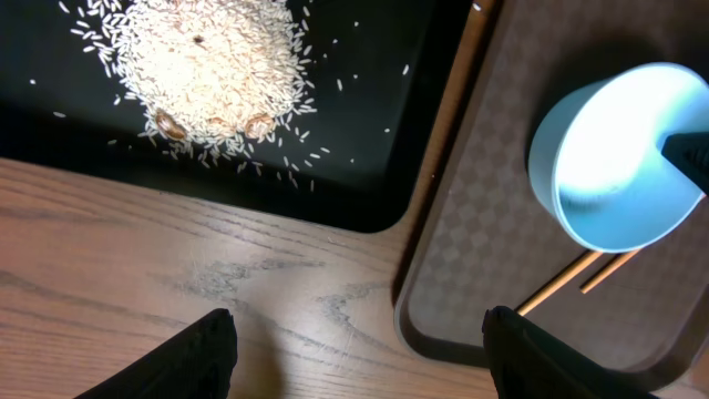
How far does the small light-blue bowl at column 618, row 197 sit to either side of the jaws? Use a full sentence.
The off-center distance of the small light-blue bowl at column 618, row 197 from the gripper centerline is 20.1 centimeters to the right.
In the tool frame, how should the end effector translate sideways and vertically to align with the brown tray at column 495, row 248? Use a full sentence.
Aligning the claw with the brown tray at column 495, row 248 in the tool frame takes 11.0 centimeters to the right and 8.7 centimeters down.
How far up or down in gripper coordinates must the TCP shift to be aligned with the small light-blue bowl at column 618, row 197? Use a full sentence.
The gripper's vertical error to the small light-blue bowl at column 618, row 197, expressed in its own frame, is 4.6 centimeters down.
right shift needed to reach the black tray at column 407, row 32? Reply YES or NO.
YES
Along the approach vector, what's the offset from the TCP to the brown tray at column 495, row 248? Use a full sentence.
Along the gripper's pointing direction, the brown tray at column 495, row 248 lies ahead of the fingertips by 16.8 centimeters.
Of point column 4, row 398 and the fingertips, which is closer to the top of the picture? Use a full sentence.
The fingertips are closer to the top edge than point column 4, row 398.
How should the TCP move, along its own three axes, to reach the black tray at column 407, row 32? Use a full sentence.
The fingertips will meet the black tray at column 407, row 32 after a gripper-frame move of 3.2 centimeters to the right, 6.7 centimeters up and 18.4 centimeters forward.
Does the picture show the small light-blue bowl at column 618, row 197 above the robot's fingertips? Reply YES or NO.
YES.
